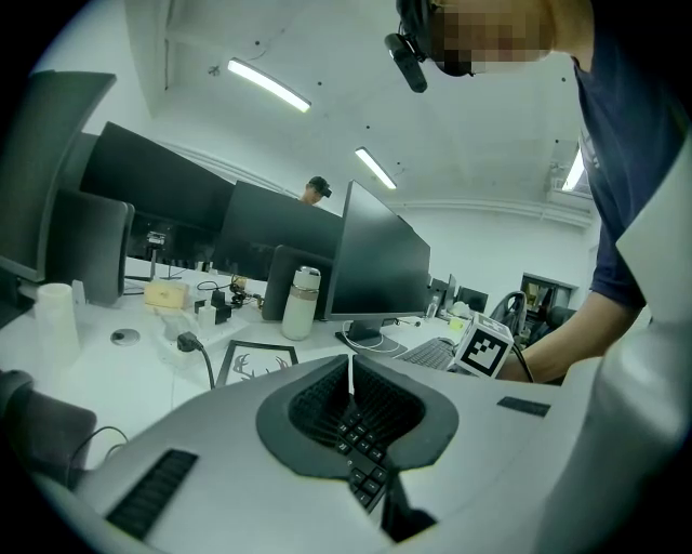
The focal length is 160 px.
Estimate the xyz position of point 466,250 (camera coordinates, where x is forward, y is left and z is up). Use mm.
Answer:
(2868, -2452, 514)

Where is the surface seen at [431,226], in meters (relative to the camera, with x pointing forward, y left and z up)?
(3.407, -1.966, 1.124)

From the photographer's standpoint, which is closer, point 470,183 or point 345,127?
point 345,127

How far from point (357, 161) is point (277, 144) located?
1746mm

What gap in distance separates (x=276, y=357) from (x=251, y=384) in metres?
0.307

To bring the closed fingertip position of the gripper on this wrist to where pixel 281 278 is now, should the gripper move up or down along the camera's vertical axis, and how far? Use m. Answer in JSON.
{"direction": "up", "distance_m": 0.045}

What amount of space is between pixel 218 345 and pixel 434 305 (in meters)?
1.427

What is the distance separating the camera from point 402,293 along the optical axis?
53.1cm

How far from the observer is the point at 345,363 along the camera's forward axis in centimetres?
9.7

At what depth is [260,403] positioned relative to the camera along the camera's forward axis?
0.173 feet

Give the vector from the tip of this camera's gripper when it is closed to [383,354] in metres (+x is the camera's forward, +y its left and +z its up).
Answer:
(0.364, -0.108, -0.193)

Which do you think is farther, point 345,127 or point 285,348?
point 345,127

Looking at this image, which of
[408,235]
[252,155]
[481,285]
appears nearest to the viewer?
[408,235]

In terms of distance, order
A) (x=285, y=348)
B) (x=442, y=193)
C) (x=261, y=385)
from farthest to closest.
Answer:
(x=442, y=193)
(x=285, y=348)
(x=261, y=385)

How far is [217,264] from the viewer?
0.528 m

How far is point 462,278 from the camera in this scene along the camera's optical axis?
285.5 centimetres

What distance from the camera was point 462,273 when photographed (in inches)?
112.96

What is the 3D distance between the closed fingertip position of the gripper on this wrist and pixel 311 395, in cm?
4.9

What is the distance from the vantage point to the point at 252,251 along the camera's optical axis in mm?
582

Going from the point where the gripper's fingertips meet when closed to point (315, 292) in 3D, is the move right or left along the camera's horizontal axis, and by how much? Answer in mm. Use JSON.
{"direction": "left", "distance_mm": 92}

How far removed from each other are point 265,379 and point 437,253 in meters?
3.807

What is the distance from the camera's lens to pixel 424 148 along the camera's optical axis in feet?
7.890

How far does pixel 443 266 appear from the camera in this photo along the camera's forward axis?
3.126 m

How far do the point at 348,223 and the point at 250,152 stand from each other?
3.333 m

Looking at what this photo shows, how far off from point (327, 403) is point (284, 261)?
444mm

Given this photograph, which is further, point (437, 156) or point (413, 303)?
point (437, 156)

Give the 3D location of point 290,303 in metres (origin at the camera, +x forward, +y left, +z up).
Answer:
(0.430, 0.152, -0.076)
